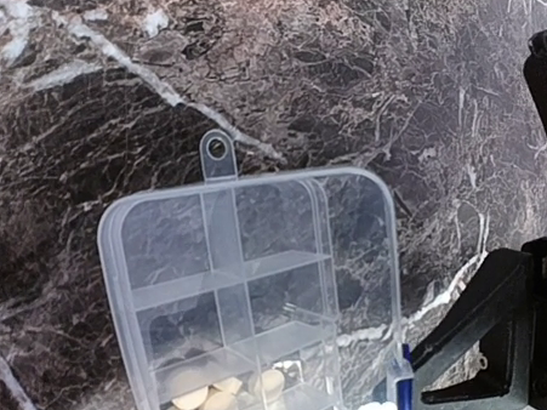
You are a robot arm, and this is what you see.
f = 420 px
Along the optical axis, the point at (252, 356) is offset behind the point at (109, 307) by 2.3 centimeters.
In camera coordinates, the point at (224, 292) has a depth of 12.5 centimeters.
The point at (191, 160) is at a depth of 12.2 centimeters.
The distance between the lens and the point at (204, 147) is 12.4 centimeters.
